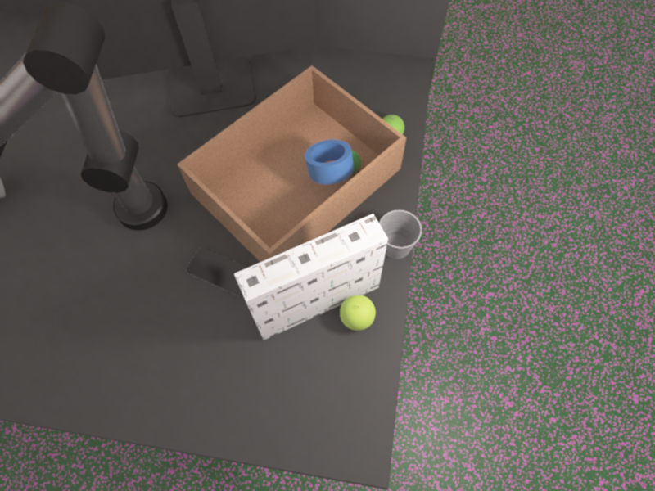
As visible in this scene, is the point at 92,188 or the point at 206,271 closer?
the point at 206,271

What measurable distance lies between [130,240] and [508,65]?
184.9cm

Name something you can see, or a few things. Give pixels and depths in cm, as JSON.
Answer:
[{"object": "box", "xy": [314, 276], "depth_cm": 90.2}, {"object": "cup", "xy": [400, 232], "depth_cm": 116.0}]

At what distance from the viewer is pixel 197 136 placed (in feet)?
4.27

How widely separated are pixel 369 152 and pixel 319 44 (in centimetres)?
38.1

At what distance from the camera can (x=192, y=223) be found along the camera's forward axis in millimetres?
1192

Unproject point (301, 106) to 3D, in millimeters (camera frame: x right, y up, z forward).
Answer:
(-65, 348, 1307)

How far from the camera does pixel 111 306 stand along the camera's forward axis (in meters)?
1.11

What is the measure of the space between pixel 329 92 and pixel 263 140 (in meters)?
0.20

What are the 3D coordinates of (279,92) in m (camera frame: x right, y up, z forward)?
(-0.111, 0.352, 1.203)

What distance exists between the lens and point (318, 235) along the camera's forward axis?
3.768 feet

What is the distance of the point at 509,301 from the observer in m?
1.82

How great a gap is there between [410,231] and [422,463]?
84.6cm

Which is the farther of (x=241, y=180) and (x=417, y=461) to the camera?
(x=417, y=461)

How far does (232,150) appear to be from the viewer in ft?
3.99

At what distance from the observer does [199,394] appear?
1024 millimetres

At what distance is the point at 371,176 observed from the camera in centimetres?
114.2

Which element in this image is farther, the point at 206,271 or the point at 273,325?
the point at 206,271
